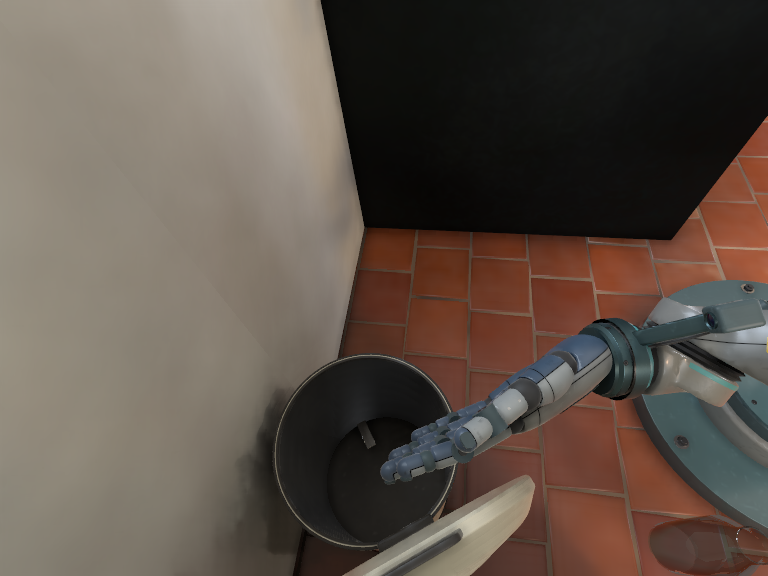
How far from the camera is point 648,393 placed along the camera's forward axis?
330mm

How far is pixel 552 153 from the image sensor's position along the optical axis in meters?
0.91

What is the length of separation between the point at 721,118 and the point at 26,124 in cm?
104.5

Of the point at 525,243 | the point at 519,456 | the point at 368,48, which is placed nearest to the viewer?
the point at 368,48

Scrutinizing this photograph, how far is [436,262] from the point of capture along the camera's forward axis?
1.11 metres

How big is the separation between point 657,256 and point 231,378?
3.518 ft

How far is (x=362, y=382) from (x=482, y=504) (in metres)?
0.41

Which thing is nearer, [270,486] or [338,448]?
[270,486]

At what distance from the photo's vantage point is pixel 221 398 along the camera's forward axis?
0.47 meters

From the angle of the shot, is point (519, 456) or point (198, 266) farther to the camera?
point (519, 456)

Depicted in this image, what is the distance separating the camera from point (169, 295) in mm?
370

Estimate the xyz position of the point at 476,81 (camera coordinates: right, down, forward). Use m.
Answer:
(0.178, -0.398, 0.795)

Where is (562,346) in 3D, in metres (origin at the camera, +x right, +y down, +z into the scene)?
(0.141, 0.046, 0.326)

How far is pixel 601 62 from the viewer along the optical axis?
73.6 cm

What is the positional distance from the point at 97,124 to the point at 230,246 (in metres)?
0.20

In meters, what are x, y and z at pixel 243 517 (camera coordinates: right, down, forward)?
(-0.186, 0.304, 0.545)

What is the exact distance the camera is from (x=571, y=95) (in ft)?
2.60

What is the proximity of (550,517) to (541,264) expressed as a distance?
1.934 ft

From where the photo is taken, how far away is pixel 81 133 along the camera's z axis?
273mm

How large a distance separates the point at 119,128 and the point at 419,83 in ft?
2.11

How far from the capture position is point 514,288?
1049 millimetres

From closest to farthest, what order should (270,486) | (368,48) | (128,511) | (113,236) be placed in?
1. (113,236)
2. (128,511)
3. (270,486)
4. (368,48)

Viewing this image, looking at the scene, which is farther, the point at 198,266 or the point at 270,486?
the point at 270,486
